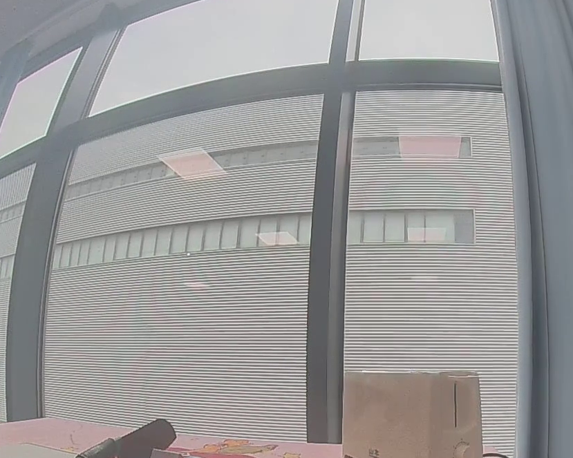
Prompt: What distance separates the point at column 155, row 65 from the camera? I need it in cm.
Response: Roughly 181.5 centimetres.

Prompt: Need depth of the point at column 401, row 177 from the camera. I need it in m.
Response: Approximately 1.184 metres.

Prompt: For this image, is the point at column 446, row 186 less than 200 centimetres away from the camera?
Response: yes

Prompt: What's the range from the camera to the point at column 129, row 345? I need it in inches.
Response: It's roughly 53.3 inches from the lens.

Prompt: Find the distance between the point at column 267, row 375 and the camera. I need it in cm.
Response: 111.4 centimetres or so.

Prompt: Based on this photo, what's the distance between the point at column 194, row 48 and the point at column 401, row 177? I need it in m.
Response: It comes to 1.193 metres.

